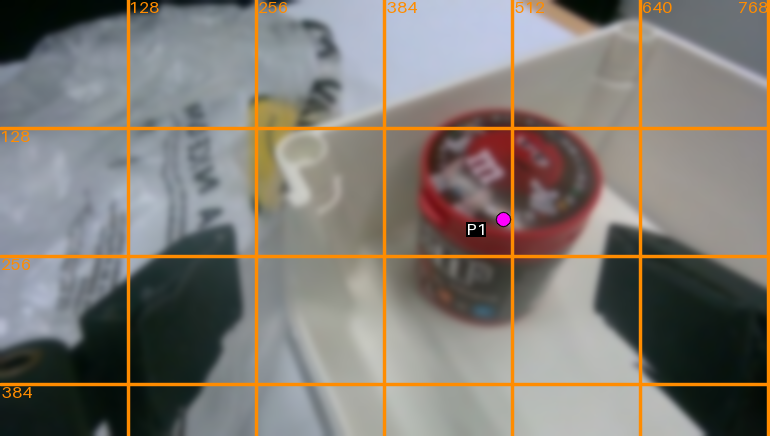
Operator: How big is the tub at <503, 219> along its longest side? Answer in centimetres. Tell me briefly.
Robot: I'd guess 9.1 cm.
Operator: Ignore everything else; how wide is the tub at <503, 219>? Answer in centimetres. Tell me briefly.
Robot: Just about 5.5 cm.
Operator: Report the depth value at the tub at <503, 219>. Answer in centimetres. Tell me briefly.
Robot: Around 12.9 cm.
